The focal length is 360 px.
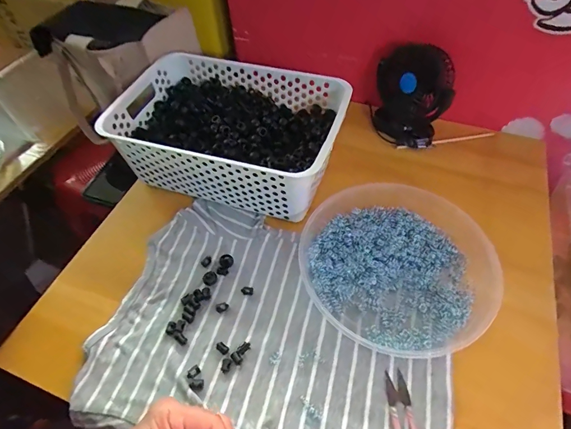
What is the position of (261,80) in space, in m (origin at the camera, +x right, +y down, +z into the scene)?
(-0.037, -0.210, 0.561)

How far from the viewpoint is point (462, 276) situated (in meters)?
0.443

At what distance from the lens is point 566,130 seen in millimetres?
571

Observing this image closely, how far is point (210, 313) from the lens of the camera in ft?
1.413

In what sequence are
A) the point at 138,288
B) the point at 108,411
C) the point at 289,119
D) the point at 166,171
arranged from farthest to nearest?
the point at 289,119 > the point at 166,171 > the point at 138,288 > the point at 108,411

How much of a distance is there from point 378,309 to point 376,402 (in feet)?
0.324

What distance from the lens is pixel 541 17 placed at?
46.7cm

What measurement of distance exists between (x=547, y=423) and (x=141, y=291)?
0.462 metres

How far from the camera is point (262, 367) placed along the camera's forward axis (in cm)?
39.0

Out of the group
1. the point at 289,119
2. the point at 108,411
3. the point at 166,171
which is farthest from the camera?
the point at 289,119

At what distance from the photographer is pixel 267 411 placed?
1.198 ft

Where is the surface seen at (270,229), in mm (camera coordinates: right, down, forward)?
(-21, 21, 494)

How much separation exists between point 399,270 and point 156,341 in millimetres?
300

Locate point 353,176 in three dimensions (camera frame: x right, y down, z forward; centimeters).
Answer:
(10.4, -5.9, 55.0)

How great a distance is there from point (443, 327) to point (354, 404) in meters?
0.130

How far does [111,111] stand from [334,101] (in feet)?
1.044

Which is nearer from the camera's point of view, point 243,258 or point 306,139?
point 243,258

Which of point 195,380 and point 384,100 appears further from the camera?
point 384,100

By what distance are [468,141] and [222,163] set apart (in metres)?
0.418

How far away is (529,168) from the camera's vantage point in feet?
1.806

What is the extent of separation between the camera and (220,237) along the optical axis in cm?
49.1

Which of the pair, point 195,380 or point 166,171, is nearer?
point 195,380

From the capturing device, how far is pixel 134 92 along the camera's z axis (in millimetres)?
539
